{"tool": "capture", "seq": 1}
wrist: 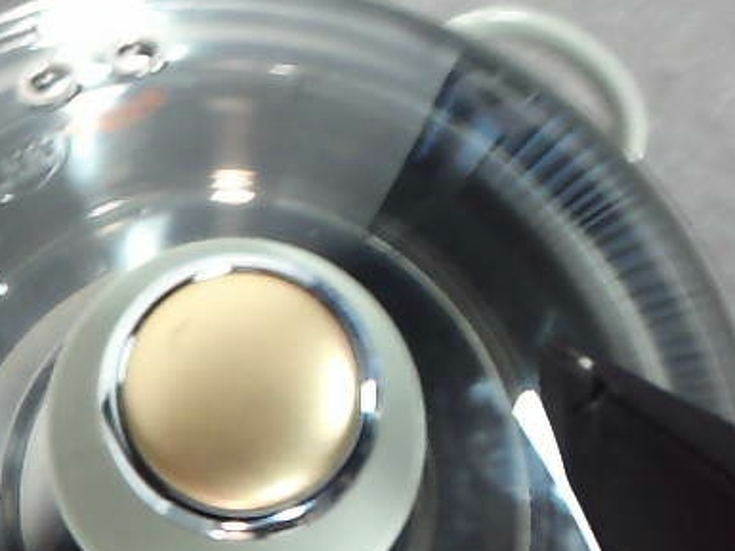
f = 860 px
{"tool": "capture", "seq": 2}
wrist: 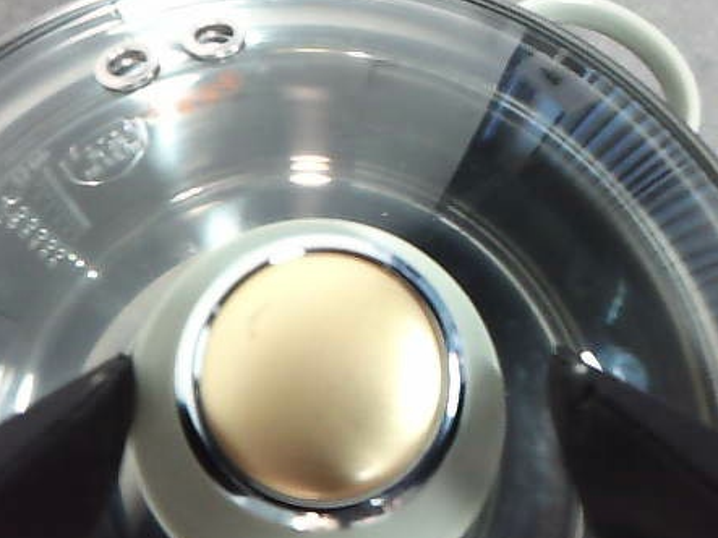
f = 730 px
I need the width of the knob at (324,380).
3.9 centimetres
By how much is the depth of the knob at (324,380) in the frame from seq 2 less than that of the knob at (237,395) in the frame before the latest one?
2.5 centimetres
